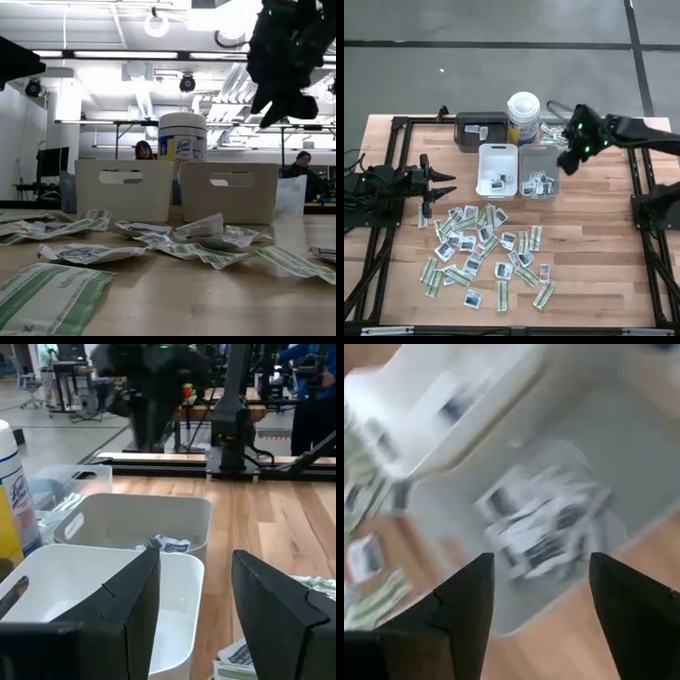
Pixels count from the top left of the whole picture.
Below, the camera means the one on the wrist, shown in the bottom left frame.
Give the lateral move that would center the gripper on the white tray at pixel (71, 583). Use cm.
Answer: 13.4 to the left
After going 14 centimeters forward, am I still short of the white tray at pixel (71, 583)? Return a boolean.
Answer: true
